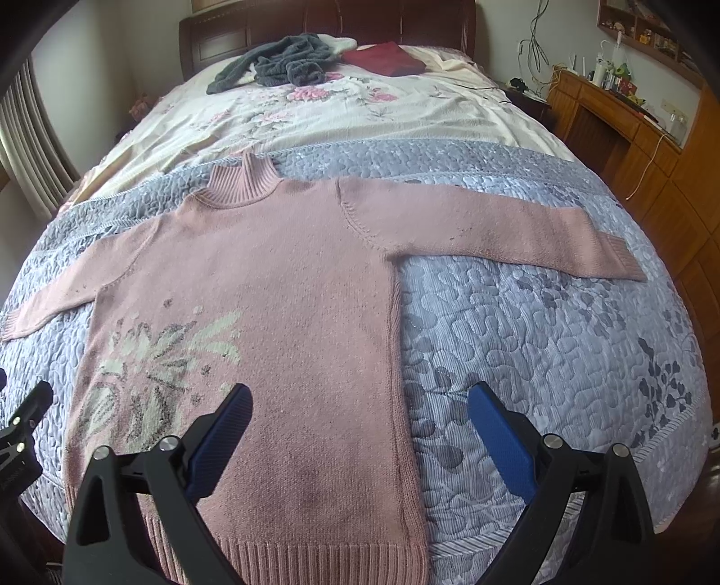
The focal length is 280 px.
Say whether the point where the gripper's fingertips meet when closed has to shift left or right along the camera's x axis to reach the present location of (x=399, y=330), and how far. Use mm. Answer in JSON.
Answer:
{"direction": "right", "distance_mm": 36}

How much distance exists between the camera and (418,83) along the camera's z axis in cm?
73.8

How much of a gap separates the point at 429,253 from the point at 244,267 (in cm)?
23.3

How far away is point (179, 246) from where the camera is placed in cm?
36.5

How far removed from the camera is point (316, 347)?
0.261 meters

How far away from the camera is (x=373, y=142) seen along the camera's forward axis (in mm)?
497

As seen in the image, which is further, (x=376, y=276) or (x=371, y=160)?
(x=371, y=160)

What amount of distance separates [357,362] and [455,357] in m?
0.090

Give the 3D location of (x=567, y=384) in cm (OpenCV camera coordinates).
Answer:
(21.8, 8.2, 22.1)

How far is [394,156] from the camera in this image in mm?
454

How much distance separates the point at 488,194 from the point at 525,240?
0.103m

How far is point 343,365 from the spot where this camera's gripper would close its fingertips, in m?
0.120

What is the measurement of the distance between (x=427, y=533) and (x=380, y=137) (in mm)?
649

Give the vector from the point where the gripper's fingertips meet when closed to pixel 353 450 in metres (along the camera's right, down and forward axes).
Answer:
(-0.007, 0.081, 0.076)

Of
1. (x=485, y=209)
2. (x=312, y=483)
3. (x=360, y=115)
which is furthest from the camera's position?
(x=360, y=115)

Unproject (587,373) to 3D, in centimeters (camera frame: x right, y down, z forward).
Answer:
(25.1, 7.4, 22.0)

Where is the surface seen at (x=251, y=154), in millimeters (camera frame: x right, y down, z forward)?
(-219, -306, 463)

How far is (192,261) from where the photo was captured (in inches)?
13.60

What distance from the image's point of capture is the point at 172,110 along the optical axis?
0.748 metres

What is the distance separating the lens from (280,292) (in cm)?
30.5

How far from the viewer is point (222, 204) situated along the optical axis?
1.333 feet

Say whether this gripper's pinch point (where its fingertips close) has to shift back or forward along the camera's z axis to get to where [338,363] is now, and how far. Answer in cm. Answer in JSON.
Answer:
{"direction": "forward", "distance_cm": 12.0}

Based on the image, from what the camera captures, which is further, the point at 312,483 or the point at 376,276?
the point at 376,276

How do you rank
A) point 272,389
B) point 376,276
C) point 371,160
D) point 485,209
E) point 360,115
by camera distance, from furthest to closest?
point 360,115 > point 371,160 > point 485,209 > point 376,276 > point 272,389

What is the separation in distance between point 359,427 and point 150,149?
95.4cm

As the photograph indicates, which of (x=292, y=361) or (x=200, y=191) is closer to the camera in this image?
(x=292, y=361)

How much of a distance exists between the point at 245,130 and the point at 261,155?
0.671 feet
